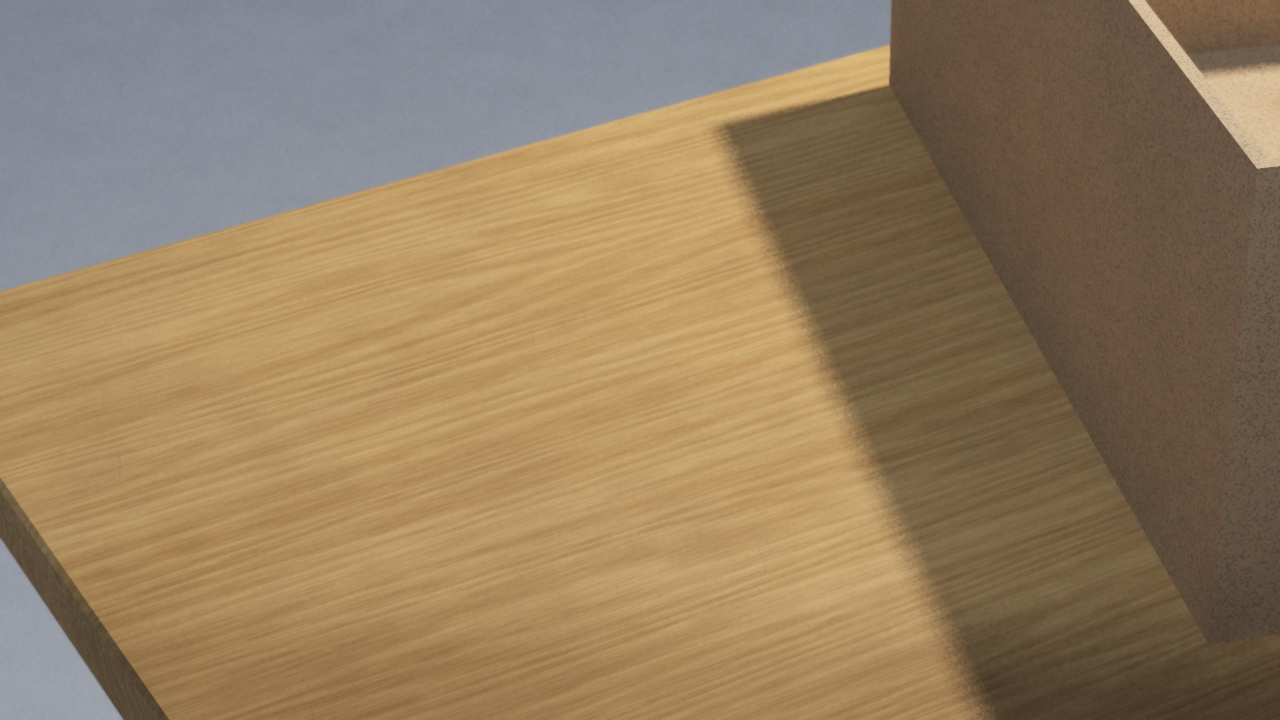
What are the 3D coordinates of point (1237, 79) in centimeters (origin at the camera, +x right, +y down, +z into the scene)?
(25.3, -11.9, 127.4)

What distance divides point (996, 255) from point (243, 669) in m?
0.354

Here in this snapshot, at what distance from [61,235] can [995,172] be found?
4.957 feet

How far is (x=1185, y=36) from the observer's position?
1.291 meters

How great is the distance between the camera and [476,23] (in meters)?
2.843

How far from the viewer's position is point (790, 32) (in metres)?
2.814

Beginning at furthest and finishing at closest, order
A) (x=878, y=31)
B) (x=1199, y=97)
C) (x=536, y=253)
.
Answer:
(x=878, y=31) > (x=536, y=253) > (x=1199, y=97)

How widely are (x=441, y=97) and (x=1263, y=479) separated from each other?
185.4cm

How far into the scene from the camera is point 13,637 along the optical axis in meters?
2.039

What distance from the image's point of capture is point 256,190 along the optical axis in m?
2.571

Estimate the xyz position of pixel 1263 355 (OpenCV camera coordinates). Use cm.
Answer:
(18.5, -0.1, 89.3)

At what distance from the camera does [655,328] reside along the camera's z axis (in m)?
1.116

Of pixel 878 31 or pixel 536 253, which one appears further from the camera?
pixel 878 31

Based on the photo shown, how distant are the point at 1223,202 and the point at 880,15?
6.475ft

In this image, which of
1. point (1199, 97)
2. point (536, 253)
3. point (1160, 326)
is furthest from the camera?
point (536, 253)

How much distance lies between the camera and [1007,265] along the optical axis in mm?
1130

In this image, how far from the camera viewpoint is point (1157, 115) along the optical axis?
0.939m

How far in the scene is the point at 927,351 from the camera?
1.099 metres

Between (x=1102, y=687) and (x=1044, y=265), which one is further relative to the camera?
(x=1044, y=265)

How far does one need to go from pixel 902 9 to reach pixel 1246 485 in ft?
1.255

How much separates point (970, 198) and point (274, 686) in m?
0.375

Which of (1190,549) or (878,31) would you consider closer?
(1190,549)

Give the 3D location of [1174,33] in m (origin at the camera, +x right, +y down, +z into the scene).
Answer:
(0.229, -0.140, 1.289)
